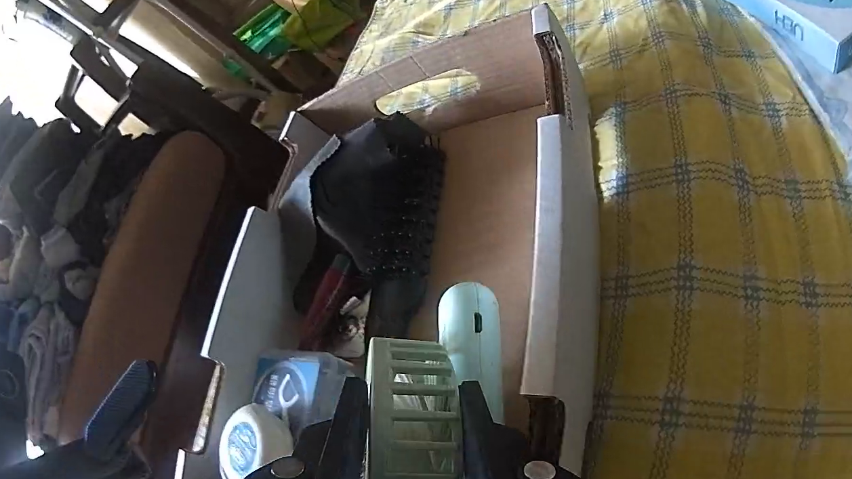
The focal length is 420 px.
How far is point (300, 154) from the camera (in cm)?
25.9
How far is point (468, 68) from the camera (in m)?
0.203
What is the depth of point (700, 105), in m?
0.145
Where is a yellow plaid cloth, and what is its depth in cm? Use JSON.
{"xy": [758, 307], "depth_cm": 11.1}
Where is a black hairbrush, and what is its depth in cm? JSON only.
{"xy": [398, 212], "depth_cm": 22.3}
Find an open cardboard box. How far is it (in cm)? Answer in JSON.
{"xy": [561, 239], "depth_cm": 10.9}
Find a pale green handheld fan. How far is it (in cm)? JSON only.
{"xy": [412, 463], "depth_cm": 10.1}
